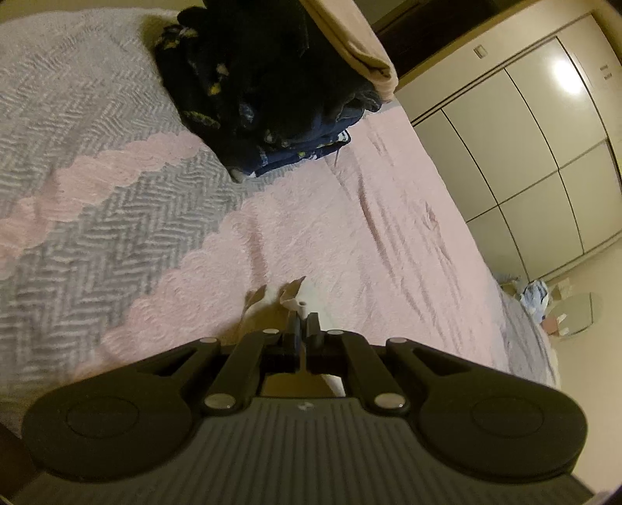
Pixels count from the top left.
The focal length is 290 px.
The distance from the camera to the point at (x=415, y=197) is 73 centimetres.
Of the point at (x=486, y=311) and the point at (x=121, y=108), the lower depth value goes to the point at (x=121, y=108).
Looking at the point at (x=355, y=249) and the point at (x=107, y=97), what sits nearer the lens is the point at (x=107, y=97).
